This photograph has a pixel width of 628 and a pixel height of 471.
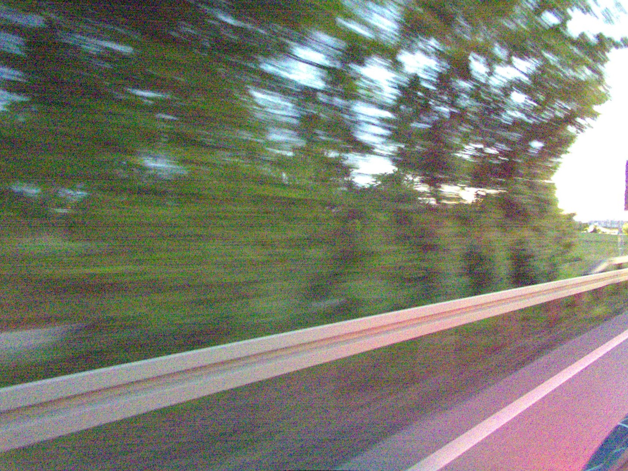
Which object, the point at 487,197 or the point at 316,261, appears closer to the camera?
the point at 316,261

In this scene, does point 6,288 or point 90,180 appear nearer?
point 6,288

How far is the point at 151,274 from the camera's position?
14.2 ft

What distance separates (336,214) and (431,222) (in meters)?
2.36

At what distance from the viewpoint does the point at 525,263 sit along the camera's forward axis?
39.3ft

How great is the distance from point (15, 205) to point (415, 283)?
6.63 meters

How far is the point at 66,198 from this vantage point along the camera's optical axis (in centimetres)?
398

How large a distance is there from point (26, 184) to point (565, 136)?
12887mm

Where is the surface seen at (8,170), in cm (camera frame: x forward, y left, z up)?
(393, 306, 63)

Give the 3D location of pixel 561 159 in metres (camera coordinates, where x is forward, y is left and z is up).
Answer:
(13.67, -8.78, 2.58)

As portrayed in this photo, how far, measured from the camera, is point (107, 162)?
4.73 meters

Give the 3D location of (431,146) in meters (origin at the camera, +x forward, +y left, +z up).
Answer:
(8.19, -2.49, 1.82)

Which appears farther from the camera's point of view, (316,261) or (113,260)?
(316,261)

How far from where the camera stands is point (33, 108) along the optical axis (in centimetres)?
403

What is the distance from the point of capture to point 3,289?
365cm

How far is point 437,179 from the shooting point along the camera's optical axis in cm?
1031

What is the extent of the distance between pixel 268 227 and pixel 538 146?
37.7 feet

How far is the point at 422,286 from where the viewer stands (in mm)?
8307

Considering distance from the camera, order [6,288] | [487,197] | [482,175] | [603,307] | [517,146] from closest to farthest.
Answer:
[6,288]
[603,307]
[487,197]
[482,175]
[517,146]

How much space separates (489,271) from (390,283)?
11.7 ft

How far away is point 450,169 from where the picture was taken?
8.54m

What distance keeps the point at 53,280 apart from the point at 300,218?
140 inches

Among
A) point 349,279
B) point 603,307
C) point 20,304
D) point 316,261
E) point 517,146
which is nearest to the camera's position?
point 20,304
